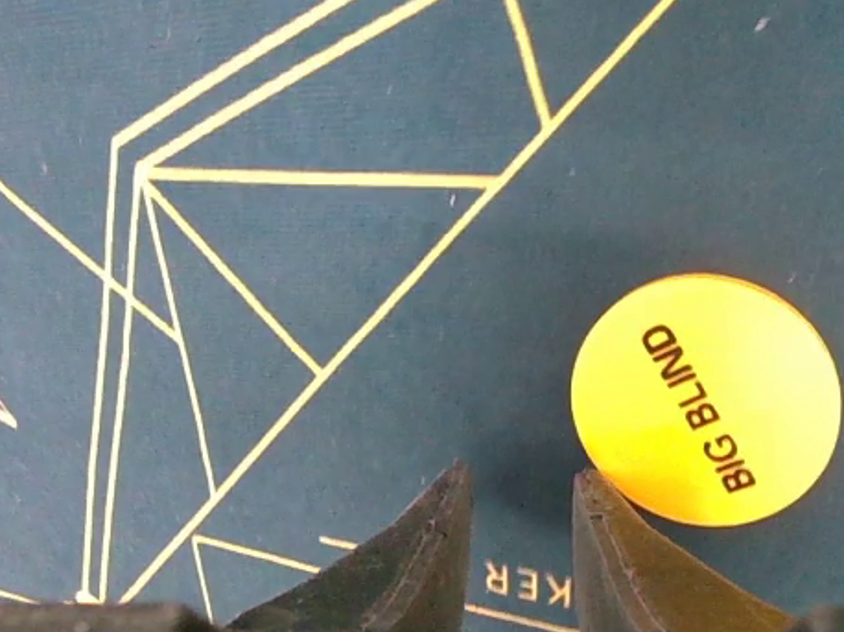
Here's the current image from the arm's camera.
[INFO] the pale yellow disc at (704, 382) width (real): 0.047 metres
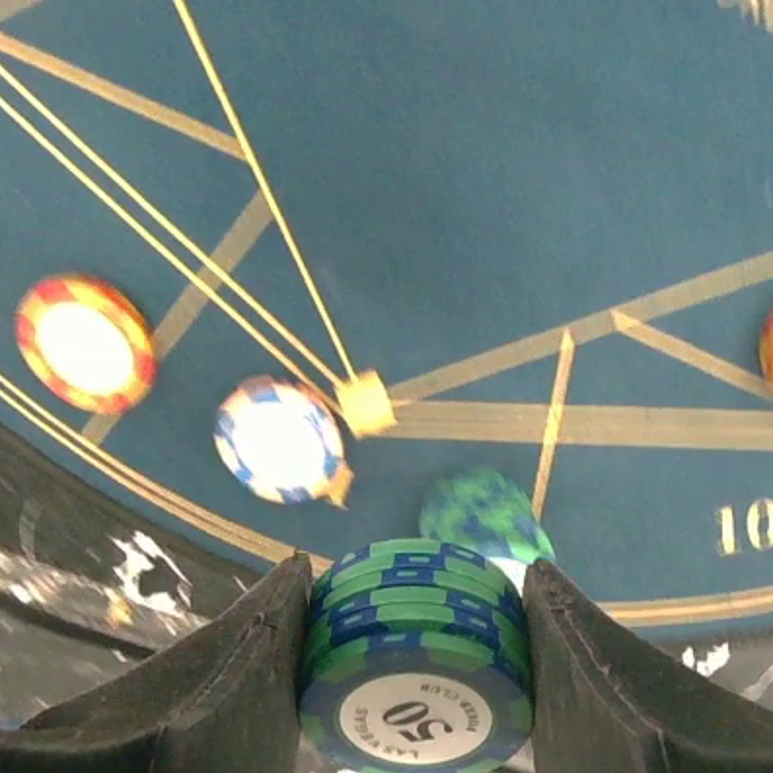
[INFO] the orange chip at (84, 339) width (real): 0.045 metres
